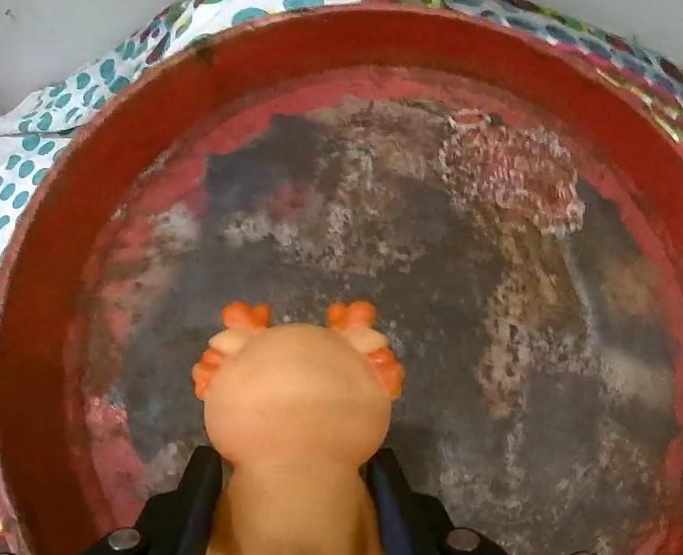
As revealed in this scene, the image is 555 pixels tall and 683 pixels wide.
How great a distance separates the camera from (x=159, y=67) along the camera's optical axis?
0.548 ft

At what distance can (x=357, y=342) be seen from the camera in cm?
11.7

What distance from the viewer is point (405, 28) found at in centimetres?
19.9

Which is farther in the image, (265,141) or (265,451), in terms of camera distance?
(265,141)

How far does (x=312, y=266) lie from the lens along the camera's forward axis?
165 mm

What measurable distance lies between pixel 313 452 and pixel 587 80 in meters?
0.22

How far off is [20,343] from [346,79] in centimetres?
19.7

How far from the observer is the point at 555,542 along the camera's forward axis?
12.0 cm

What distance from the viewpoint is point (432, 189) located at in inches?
7.23

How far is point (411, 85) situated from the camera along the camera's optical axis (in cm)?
21.4

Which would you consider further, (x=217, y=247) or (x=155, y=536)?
(x=217, y=247)

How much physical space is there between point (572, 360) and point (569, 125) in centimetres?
13.4

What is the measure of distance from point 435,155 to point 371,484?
0.15 meters

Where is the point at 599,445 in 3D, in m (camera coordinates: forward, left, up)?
(0.137, -0.103, -0.060)

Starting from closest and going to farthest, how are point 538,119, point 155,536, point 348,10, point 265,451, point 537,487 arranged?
point 155,536
point 265,451
point 537,487
point 348,10
point 538,119

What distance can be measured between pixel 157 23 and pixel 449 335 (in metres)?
0.39

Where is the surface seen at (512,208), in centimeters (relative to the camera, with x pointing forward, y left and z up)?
(18.2, -7.7, 3.3)

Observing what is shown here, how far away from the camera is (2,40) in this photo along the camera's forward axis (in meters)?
0.37

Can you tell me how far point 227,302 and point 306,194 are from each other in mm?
58

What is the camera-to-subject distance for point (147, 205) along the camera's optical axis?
0.582 ft

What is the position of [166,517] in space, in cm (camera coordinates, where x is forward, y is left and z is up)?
(7.5, 3.7, -5.1)

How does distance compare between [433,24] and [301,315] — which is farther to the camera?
[433,24]

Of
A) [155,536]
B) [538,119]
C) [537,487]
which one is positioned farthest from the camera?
[538,119]
